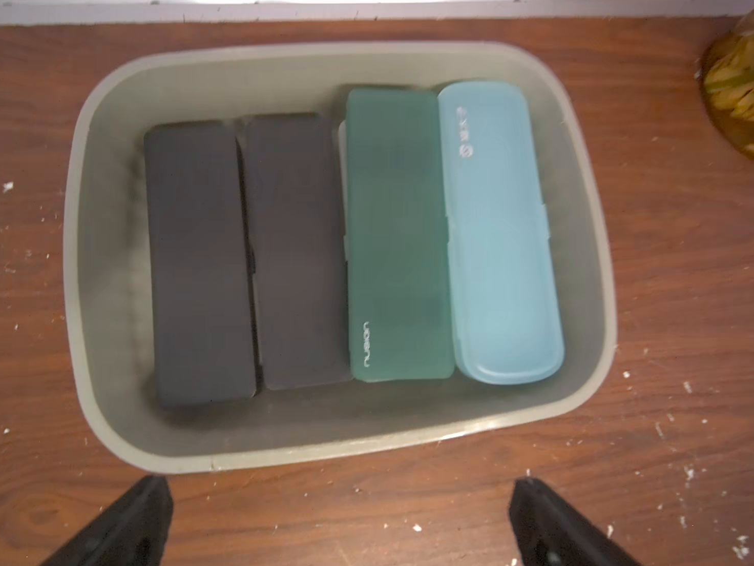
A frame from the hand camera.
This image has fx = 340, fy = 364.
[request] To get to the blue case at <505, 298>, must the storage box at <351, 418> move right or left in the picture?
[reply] Right
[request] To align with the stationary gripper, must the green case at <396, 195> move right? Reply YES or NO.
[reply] NO
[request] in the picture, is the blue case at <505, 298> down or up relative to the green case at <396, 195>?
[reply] Down
